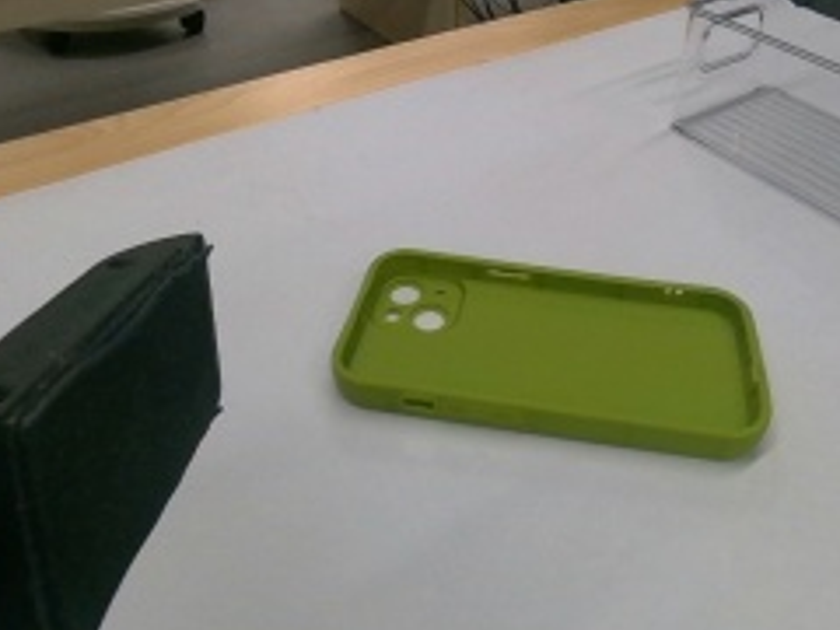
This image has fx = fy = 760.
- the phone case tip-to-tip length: 15.3 centimeters.
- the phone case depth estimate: 28.9 centimeters.
